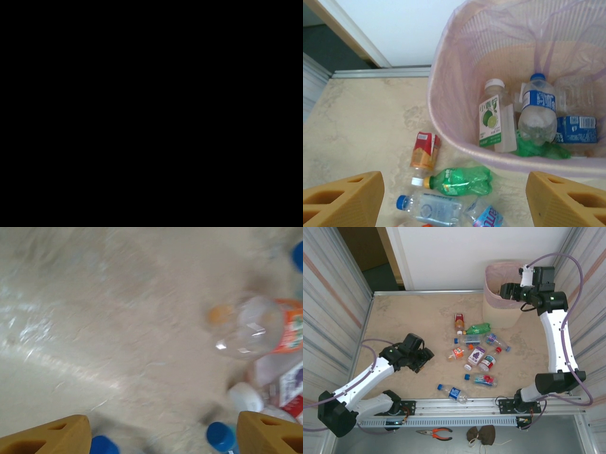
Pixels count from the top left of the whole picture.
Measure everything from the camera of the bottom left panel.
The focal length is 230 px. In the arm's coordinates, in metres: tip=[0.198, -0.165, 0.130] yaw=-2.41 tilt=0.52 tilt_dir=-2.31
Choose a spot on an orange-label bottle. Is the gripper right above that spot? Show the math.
Orange-label bottle: at (272, 325)
Going straight down, the gripper lands at: (89, 332)
Error right in the picture ~ 0.152 m
Error up in the picture ~ -0.003 m
Picture right, in the arm's axes = (cos(yaw), sin(yaw)) = (cos(-2.41), sin(-2.41)) = (-0.744, -0.668)
Picture up, in the arm's axes = (-sin(yaw), cos(yaw)) = (0.668, -0.744)
Move = error right * picture right + error up * picture up = 0.152 * (-0.744, -0.668) + (-0.003) * (0.668, -0.744) = (-0.115, -0.099) m
New position = tip + move = (0.198, -0.165) + (-0.115, -0.099) = (0.083, -0.264) m
Length of the move = sqrt((-0.115)**2 + (-0.099)**2) = 0.152 m
Lined up (within 0.02 m)? 0.152 >= 0.02, so no
